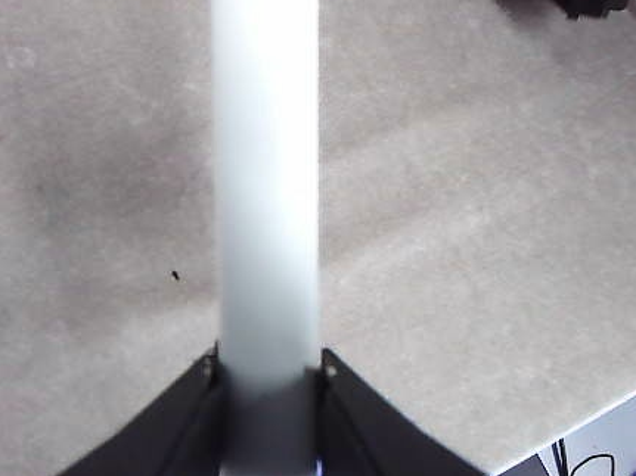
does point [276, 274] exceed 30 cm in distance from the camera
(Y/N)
N.
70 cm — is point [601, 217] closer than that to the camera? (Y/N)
Y.
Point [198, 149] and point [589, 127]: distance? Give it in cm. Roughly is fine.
Looks like 22 cm.
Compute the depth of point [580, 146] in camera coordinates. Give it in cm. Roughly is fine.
Somewhere near 39 cm.
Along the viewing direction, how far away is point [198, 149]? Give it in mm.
I'd estimate 342 mm.
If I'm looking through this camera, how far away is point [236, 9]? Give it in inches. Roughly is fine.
I'd estimate 4 in.
